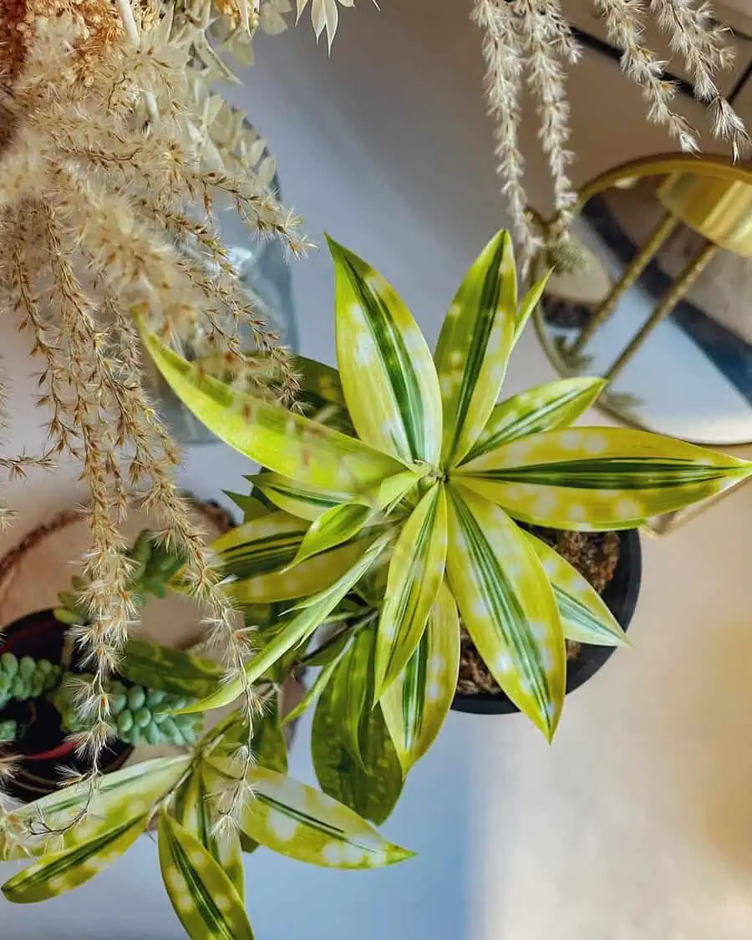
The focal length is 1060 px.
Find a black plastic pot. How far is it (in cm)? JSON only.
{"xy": [586, 655], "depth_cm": 60.0}
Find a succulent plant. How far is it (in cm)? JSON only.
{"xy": [135, 715], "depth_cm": 51.3}
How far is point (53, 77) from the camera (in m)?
0.41
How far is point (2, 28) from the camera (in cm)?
43.0
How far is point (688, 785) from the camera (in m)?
0.70
